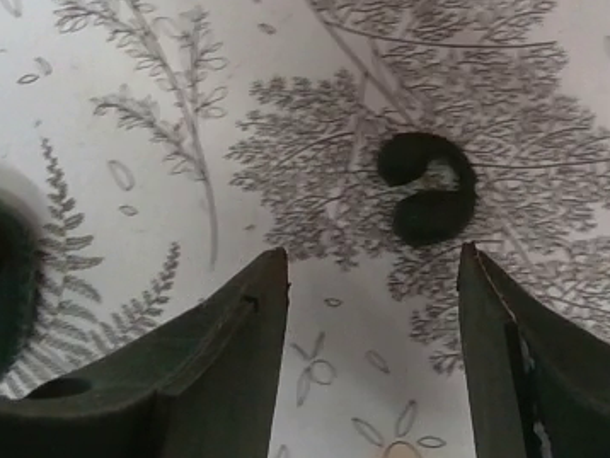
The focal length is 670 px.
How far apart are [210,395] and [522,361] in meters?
0.040

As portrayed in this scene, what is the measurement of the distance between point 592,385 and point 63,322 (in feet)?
0.499

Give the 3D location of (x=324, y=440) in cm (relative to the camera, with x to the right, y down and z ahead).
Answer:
(0.6, 5.6, 18.3)

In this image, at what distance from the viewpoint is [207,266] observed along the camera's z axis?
0.179 meters

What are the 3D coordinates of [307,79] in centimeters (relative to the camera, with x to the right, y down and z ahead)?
(0.1, -3.7, 16.3)

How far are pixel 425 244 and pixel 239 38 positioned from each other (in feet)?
0.224

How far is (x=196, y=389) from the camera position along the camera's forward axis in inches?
3.15

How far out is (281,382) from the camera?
0.182 m

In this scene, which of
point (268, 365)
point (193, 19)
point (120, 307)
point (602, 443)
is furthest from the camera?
point (120, 307)

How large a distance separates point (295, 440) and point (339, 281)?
0.046 metres

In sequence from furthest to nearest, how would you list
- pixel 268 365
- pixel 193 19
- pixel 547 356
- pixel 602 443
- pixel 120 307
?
1. pixel 120 307
2. pixel 193 19
3. pixel 268 365
4. pixel 547 356
5. pixel 602 443

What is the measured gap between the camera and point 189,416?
3.02 inches

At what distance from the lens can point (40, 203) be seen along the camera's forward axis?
18.4cm

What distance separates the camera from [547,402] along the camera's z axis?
0.235 ft

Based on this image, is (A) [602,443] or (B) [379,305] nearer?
(A) [602,443]

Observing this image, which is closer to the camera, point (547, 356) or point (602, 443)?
point (602, 443)

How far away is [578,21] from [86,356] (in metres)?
0.154

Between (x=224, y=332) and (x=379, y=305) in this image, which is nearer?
(x=224, y=332)

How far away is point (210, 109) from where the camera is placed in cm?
16.9

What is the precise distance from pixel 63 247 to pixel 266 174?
0.194 ft

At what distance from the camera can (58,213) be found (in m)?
0.184

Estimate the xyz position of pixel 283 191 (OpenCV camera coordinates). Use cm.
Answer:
(-0.5, -1.0, 17.0)

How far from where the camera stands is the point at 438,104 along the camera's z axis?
15.8 cm
